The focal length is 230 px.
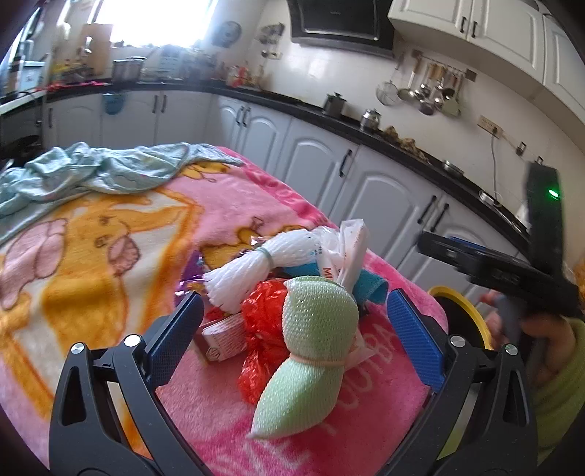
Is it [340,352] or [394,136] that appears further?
[394,136]

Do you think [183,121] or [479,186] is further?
[183,121]

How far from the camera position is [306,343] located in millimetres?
129

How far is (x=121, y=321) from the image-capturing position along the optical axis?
0.552ft

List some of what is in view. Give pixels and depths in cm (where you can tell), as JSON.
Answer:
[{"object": "banded white foam net", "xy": [256, 264]}, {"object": "pale blue cloth", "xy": [110, 168], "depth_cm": 32.9}, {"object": "green sleeve", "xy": [563, 388]}, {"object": "green foam net", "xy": [311, 352]}, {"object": "small box", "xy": [225, 337], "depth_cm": 18.3}, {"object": "crumpled red plastic bag", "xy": [261, 330], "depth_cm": 16.7}]

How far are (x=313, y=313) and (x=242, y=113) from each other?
4.671 ft

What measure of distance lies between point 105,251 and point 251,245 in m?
0.22

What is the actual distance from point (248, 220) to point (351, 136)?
27.36 inches

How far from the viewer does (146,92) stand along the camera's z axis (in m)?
1.02

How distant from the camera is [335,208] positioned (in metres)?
1.03

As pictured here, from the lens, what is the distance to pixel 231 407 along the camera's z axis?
5.80 inches

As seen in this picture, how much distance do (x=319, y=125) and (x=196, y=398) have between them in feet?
3.44

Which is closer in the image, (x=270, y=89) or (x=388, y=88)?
(x=388, y=88)

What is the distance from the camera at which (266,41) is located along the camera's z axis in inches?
62.57

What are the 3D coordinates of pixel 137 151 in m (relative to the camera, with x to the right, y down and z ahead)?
(-0.376, -0.198, 0.424)

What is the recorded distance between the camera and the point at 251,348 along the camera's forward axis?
17.5 cm

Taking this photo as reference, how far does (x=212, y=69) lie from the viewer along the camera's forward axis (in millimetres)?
1607

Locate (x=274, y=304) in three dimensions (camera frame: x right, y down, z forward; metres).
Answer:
(-0.014, 0.054, 0.166)
